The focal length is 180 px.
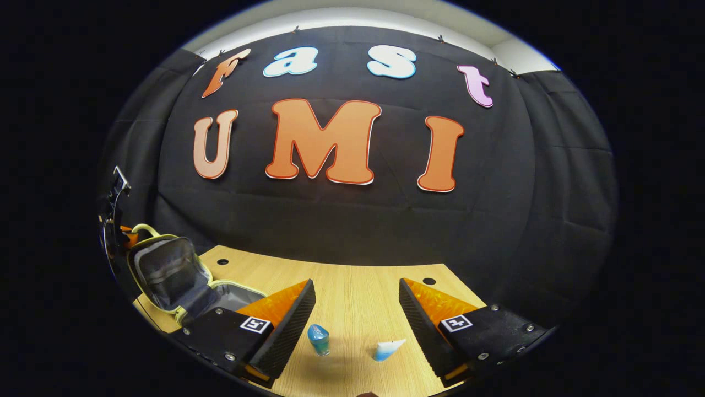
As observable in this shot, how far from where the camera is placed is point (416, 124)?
0.502m

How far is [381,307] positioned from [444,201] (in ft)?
1.500

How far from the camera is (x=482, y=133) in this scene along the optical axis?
50.5cm

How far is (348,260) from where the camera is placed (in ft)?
2.146

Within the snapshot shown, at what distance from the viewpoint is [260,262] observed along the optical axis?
0.607 m

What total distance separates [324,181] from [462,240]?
613 mm

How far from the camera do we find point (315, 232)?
611mm

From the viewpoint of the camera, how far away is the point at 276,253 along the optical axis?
639mm

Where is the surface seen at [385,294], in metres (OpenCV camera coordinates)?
(0.099, 0.335, 0.501)

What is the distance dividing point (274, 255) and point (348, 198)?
409 mm

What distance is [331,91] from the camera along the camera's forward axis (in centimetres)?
46.9

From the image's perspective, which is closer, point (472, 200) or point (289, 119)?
point (289, 119)

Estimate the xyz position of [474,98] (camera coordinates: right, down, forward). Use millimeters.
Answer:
(479, -473, 461)

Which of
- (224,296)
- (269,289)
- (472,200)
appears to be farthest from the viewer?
(472,200)

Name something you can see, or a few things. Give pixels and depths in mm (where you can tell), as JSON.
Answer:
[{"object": "blue bottle", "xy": [318, 339]}, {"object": "table", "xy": [353, 273], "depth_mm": 618}, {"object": "suitcase", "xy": [165, 270]}, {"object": "pale blue tube", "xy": [389, 349]}]

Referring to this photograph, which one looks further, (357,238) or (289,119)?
(357,238)

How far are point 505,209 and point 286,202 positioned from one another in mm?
921

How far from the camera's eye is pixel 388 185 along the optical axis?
0.559m
